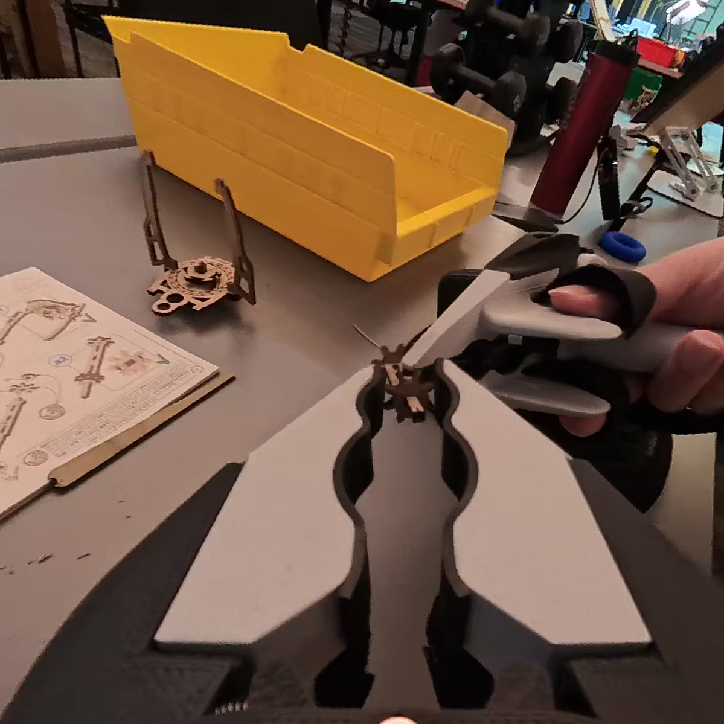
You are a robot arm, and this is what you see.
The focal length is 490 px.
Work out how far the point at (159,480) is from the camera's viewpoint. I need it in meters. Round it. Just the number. 0.23
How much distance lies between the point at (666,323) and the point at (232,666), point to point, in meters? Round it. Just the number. 0.22
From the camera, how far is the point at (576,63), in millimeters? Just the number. 1470
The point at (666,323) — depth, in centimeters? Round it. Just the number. 21
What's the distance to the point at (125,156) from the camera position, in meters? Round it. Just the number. 0.49
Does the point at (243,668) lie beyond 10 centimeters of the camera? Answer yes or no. no
